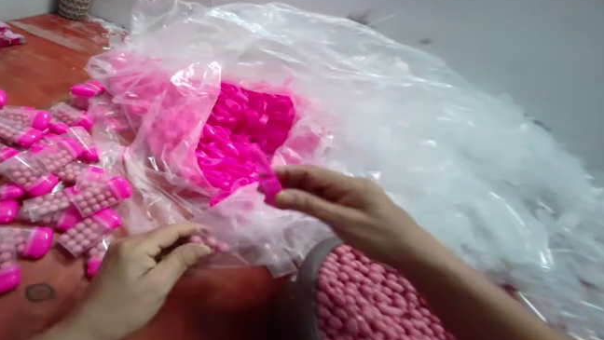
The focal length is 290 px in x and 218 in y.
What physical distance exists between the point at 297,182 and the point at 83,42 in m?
0.699

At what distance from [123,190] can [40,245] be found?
0.373 ft

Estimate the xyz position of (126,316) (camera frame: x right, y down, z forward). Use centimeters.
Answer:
(-11.0, 13.1, 18.9)

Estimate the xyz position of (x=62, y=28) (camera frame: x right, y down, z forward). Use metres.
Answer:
(-0.567, -0.475, 0.519)

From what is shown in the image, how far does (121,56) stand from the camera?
42.0 cm

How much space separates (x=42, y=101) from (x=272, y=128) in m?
0.426

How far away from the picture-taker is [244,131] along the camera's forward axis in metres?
0.579

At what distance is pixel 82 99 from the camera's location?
0.383 m

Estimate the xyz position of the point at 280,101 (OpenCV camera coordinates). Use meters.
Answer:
(-0.031, -0.178, 0.606)

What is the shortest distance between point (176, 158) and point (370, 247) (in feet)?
0.838

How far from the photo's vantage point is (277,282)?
434mm

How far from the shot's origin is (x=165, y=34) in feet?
1.549

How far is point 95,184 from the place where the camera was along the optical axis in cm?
30.0

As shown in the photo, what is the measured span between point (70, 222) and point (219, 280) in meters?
0.203

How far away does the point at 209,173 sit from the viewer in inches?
16.59

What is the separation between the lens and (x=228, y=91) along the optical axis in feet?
1.777

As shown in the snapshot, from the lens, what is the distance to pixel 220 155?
18.79 inches

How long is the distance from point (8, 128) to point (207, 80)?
0.990 feet
